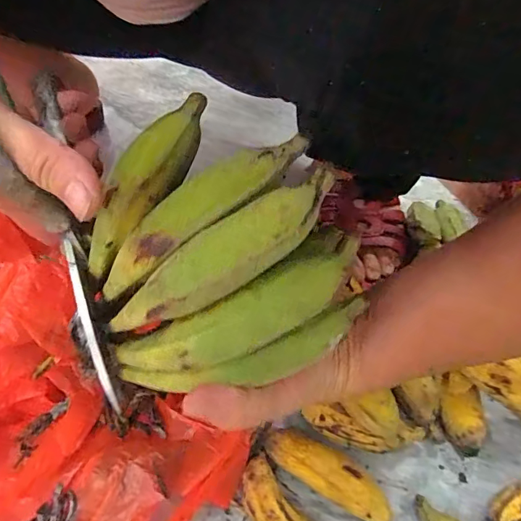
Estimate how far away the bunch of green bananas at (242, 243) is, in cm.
22.3
